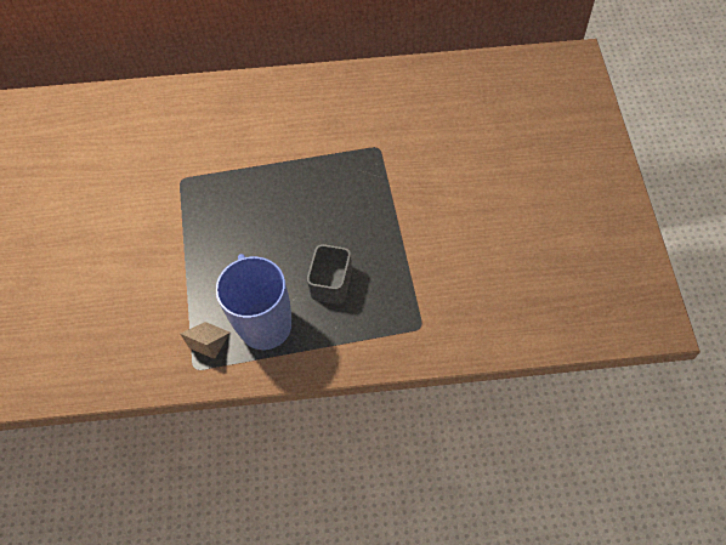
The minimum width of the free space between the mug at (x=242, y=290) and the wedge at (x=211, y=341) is 0.012 meters.
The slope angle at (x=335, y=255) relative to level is 90°.
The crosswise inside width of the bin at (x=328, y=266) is 0.046 meters.
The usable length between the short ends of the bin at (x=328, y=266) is 0.061 meters.
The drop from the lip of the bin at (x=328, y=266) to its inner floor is 0.043 meters.
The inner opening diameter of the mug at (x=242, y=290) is 0.083 meters.
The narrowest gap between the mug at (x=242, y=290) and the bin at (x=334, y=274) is 0.035 meters.
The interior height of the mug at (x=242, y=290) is 0.112 meters.
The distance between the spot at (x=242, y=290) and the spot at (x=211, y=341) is 0.080 meters.
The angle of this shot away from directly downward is 30°.
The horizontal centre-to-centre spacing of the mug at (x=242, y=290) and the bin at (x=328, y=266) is 0.114 meters.
